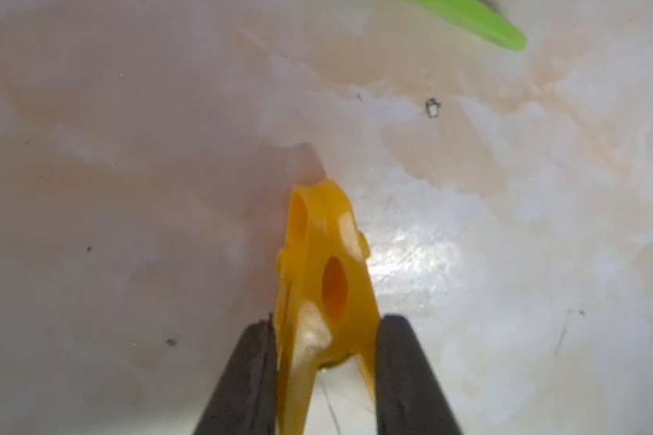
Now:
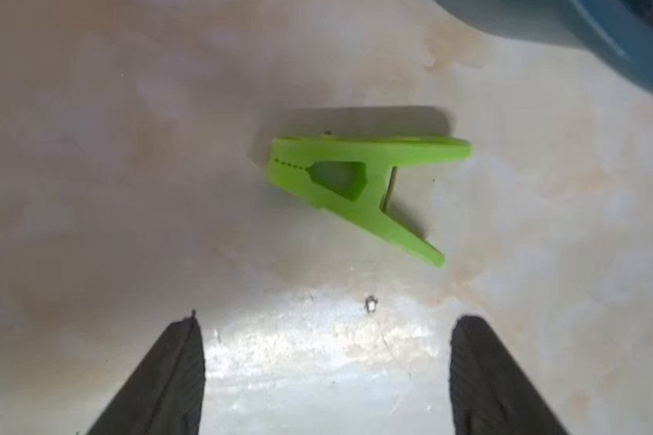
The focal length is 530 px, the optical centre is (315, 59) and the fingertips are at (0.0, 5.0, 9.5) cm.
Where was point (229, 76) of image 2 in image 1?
out of view
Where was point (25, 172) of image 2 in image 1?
out of view
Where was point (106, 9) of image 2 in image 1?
out of view
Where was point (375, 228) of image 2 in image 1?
[436, 2]
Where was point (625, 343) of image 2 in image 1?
out of view
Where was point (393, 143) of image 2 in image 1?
out of view
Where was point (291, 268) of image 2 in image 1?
[333, 57]
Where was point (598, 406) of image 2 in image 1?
out of view
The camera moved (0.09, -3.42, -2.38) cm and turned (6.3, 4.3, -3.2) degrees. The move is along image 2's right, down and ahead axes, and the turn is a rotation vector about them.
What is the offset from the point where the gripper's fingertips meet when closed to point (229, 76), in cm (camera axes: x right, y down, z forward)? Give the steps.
Same point in image 1: out of view, so can't triangulate
Depth ≈ 11.7 cm
Right of the camera = (x - centre x) * depth / focal length = (229 - 315) * 11.7 / 530 = -1.9 cm
Down from the camera = (y - centre y) * depth / focal length = (76 - 59) * 11.7 / 530 = 0.4 cm
Offset = (right, down, depth) - fingertips = (-1.9, 0.4, 11.7) - (0.0, 5.0, 9.5) = (-1.9, -4.6, 2.2) cm
Is that point where the fingertips would close? no
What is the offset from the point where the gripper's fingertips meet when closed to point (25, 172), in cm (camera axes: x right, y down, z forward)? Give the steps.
Same point in image 1: out of view, so can't triangulate
Depth ≈ 10.6 cm
Right of the camera ≈ -5.8 cm
Down from the camera ≈ 2.1 cm
Offset = (right, down, depth) - fingertips = (-5.8, 2.1, 10.6) - (0.0, 5.0, 9.5) = (-5.8, -2.9, 1.1) cm
Is that point where the fingertips would close? no
